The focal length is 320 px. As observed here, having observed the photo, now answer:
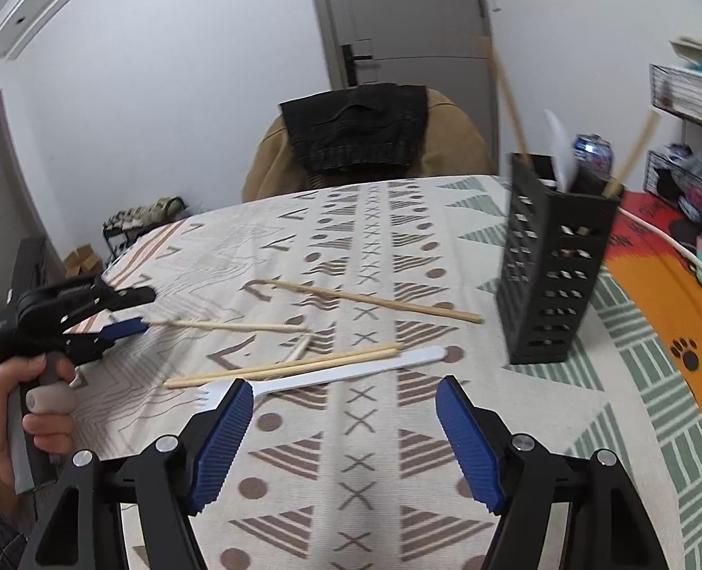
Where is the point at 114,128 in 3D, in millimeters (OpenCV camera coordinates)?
(-1475, -1011, 1398)

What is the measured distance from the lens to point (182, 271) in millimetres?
360

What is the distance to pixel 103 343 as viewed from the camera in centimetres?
25.1

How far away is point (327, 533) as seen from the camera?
0.124 m

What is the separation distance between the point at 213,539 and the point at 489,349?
217 mm

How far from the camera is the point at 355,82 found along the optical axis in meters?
1.387

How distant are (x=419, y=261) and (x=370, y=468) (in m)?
0.202

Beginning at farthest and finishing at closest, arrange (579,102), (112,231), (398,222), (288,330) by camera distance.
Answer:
(112,231), (579,102), (398,222), (288,330)

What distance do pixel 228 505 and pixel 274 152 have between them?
61.6cm

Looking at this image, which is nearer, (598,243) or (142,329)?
(598,243)

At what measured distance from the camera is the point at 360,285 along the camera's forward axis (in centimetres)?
28.3

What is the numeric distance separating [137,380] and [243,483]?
15.0 centimetres

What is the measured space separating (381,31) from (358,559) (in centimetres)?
179.7

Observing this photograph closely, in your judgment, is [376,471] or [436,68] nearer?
[376,471]

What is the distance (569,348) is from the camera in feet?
0.582

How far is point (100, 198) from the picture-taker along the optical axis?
1.676m

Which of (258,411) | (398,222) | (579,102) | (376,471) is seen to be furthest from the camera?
(579,102)

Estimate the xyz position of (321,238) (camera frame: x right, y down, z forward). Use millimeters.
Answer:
(-34, -54, 367)

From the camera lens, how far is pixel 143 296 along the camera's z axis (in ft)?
0.809

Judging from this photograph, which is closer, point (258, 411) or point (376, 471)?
point (376, 471)

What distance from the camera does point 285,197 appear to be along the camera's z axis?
0.521 metres

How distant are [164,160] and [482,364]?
2020mm

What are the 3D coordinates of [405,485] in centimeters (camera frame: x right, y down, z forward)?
(2.9, 10.5, 14.1)
